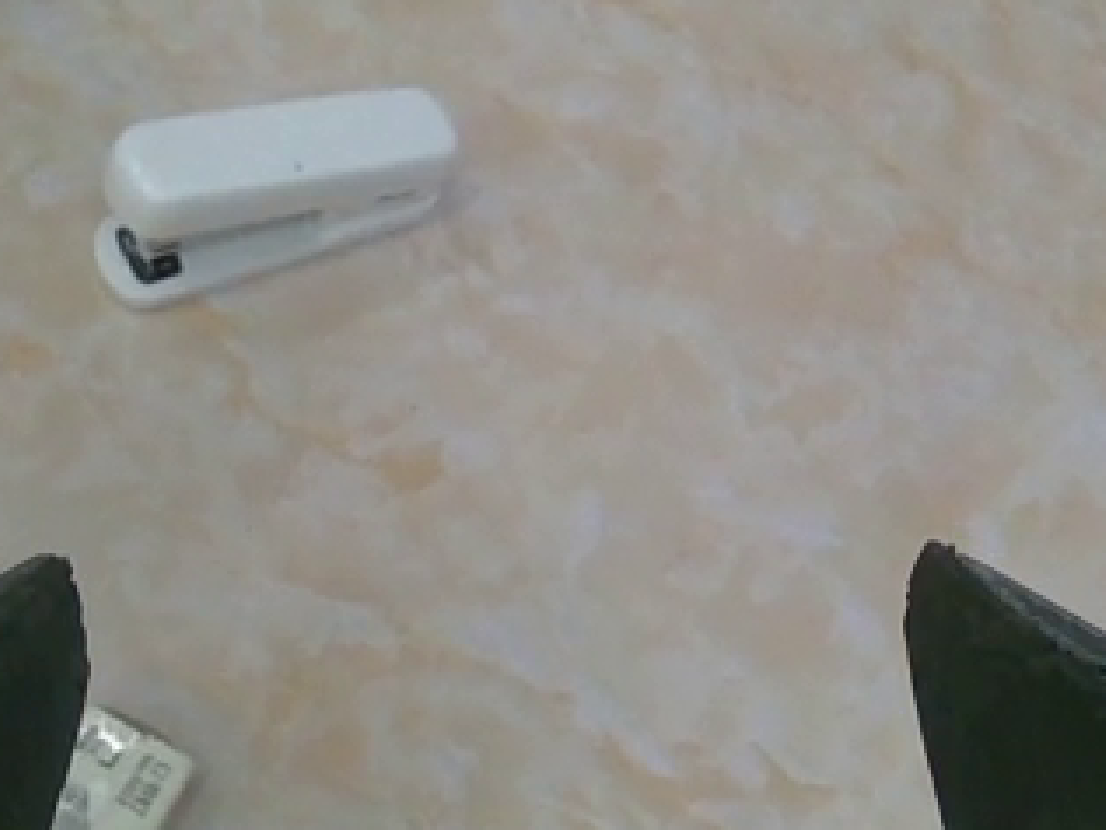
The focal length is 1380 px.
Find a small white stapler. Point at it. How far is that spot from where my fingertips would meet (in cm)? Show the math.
Where the fingertips would meet: at (500, 590), depth ≈ 14.9 cm
Small white stapler: at (222, 197), depth ≈ 35.7 cm
Forward = object depth − fingertip depth = 35.7 − 14.9 = 20.8 cm
Right of the fingertips ≈ -7.8 cm
Down from the fingertips ≈ -7.4 cm
Total distance = √(forward² + right² + down²) = √(20.8² + (-7.8)² + (-7.4)²) = 23.4 cm
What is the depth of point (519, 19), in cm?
47.7
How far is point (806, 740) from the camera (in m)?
0.39
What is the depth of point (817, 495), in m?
0.43
